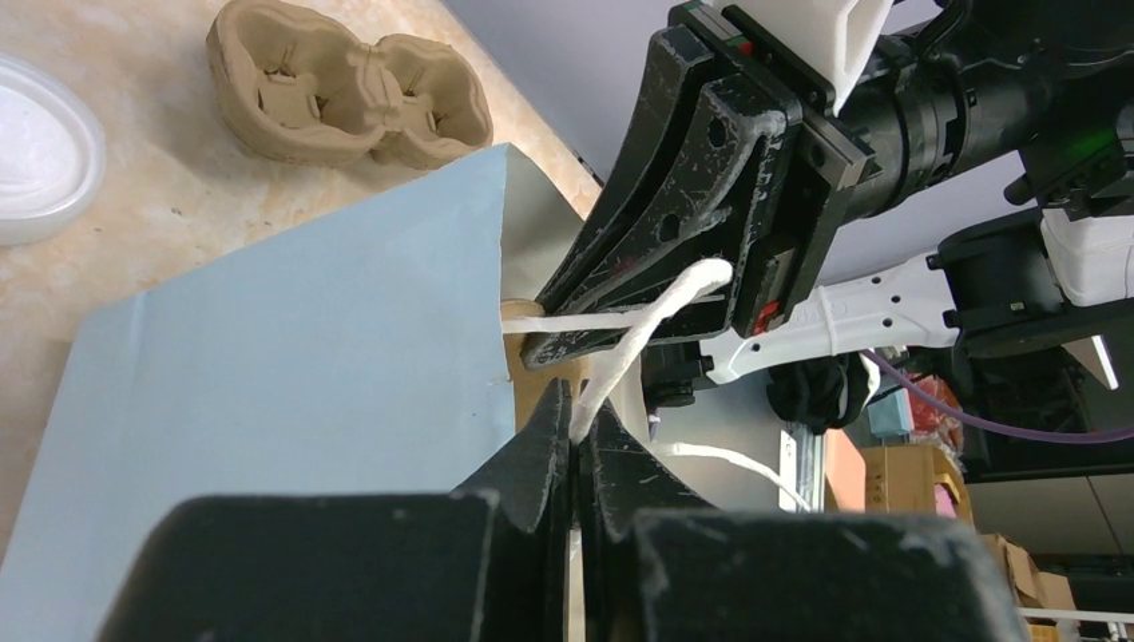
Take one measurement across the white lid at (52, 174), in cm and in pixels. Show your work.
Actual size ~ 8.5 cm
Opposite edges: (52, 78), (52, 233)
Apparent size = 233 - 78 = 155 px
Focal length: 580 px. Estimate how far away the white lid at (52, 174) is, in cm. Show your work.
Distance from the camera = focal length * actual size / apparent size = 580 * 8.5 / 155 = 31.8 cm
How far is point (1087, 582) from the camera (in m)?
3.185
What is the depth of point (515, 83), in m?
0.695
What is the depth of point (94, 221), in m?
0.342
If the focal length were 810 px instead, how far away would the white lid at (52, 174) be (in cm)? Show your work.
Distance from the camera = focal length * actual size / apparent size = 810 * 8.5 / 155 = 44.4 cm
